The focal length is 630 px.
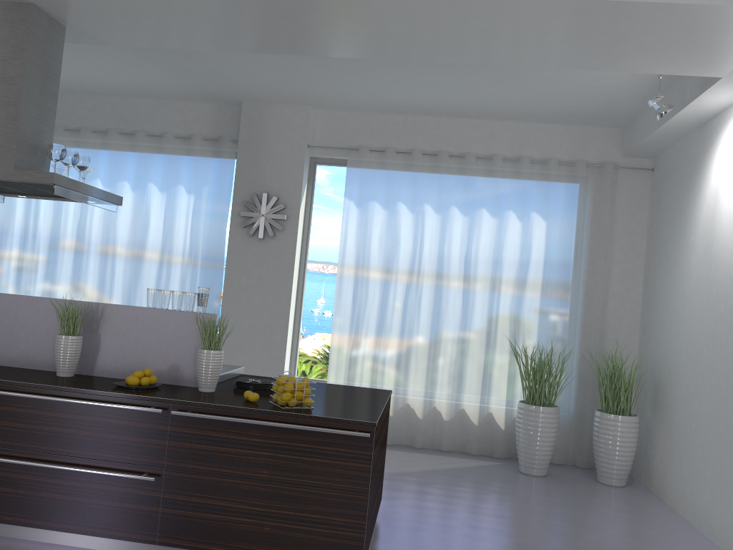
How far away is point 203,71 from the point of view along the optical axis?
6.06 meters

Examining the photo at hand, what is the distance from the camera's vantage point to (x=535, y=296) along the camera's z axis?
6536 mm

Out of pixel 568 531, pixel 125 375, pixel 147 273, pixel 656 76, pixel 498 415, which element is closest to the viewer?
pixel 125 375

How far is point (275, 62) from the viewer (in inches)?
222

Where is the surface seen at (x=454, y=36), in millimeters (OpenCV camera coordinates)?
(561, -1523, 4063)

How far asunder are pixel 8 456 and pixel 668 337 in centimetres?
516

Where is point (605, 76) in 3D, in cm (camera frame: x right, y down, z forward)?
(197, -164, 525)

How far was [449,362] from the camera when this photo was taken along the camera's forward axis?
6.57 meters

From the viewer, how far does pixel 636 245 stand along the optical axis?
653 cm

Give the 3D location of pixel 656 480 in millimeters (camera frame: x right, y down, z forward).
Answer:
(2586, 1838, 5669)

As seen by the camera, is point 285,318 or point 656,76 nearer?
point 656,76

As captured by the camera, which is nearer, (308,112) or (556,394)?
(556,394)

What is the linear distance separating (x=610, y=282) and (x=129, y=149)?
5414 millimetres

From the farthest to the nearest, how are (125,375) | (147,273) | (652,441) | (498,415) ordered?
(147,273)
(498,415)
(652,441)
(125,375)

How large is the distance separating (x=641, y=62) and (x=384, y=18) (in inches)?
68.6

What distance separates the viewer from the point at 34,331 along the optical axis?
3955mm

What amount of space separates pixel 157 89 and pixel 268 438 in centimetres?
477

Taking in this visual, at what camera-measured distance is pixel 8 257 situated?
7.17m

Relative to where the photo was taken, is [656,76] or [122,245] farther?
[122,245]

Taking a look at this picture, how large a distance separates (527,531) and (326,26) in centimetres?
363

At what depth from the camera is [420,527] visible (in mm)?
4230

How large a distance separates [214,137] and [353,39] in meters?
3.20

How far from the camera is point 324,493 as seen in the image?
3249 mm
